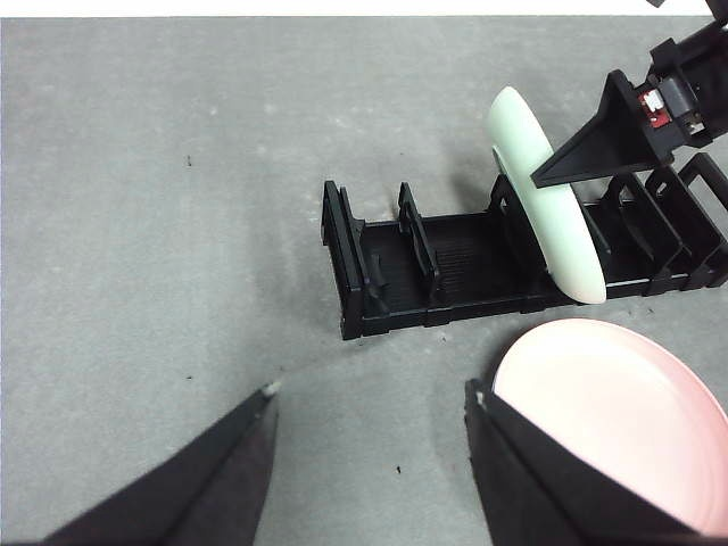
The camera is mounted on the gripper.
The rack near (455,267) has a depth from the camera of 0.501 meters.
The pink plate near (614,422) has a depth from the camera of 0.433 meters.
The spot at pixel (350,228) has a depth from the camera of 0.425 meters.
